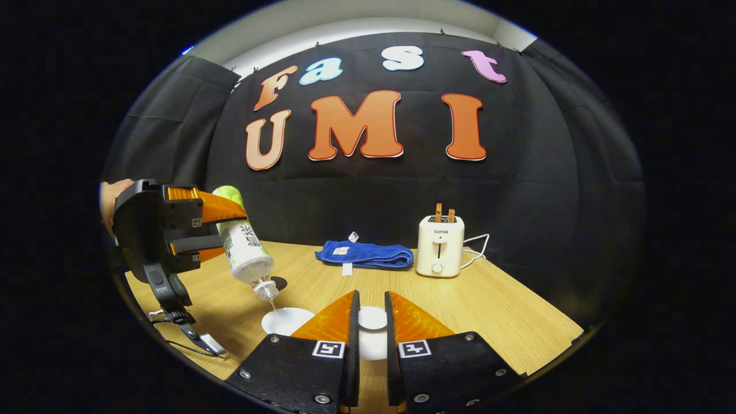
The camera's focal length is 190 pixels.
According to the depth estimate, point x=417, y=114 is 52.6 centimeters from the camera.
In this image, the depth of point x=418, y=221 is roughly 60.6 centimeters.
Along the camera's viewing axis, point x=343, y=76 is 57.5 centimeters out.
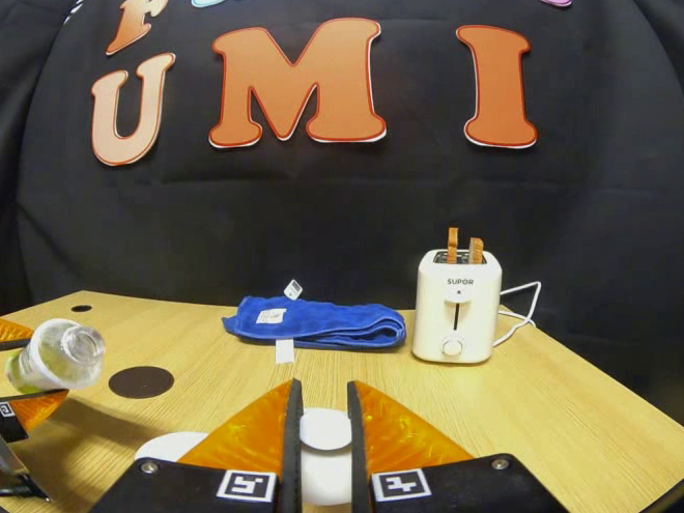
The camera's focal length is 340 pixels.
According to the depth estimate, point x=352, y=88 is 52.7 centimeters from the camera.
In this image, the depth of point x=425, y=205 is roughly 57.1 centimeters.
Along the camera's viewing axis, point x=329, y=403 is 34.3 centimeters out.
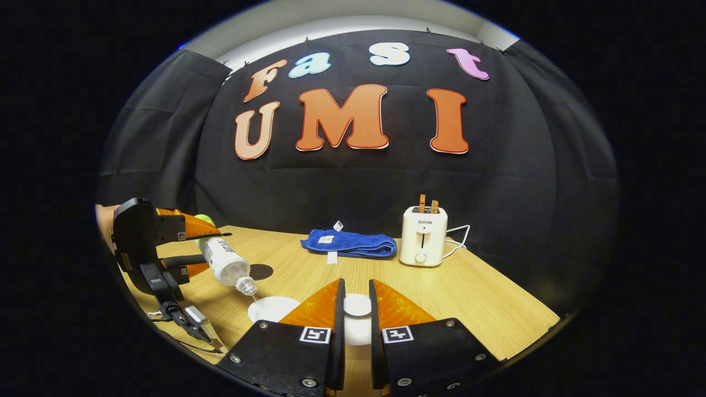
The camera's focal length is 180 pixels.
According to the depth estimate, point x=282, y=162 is 63.6 centimeters from the camera.
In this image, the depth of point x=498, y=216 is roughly 47.6 centimeters.
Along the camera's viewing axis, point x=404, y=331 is 6.5 centimeters out.
